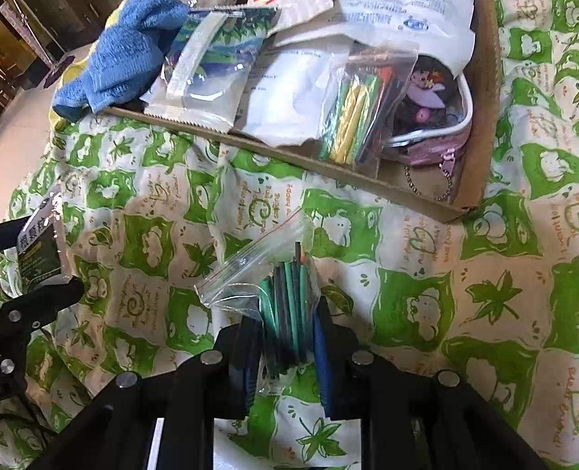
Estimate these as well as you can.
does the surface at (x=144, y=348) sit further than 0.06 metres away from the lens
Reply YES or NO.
YES
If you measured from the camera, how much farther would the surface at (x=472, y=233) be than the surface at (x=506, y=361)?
About 0.049 metres
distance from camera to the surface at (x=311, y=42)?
About 0.139 metres
